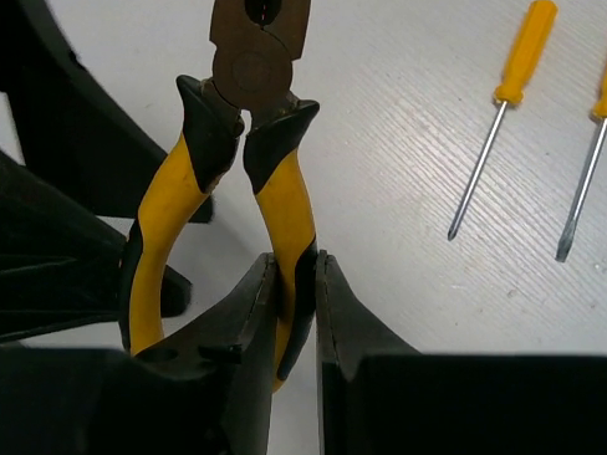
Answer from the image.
viewer distance to the spot at pixel (276, 450) (metres)	0.33
true distance the pliers at (251, 68) to the spot at pixel (570, 92) (metres)	0.27
viewer distance to the spot at pixel (570, 92) (metres)	0.30
the spot at pixel (44, 349) camera depth (metres)	0.03
the spot at pixel (362, 221) ↔ the spot at pixel (486, 285) distance (metres)	0.09
depth at the spot at pixel (362, 221) (metres)	0.33
the spot at pixel (282, 32) or the spot at pixel (100, 192) farther away	spot at pixel (100, 192)
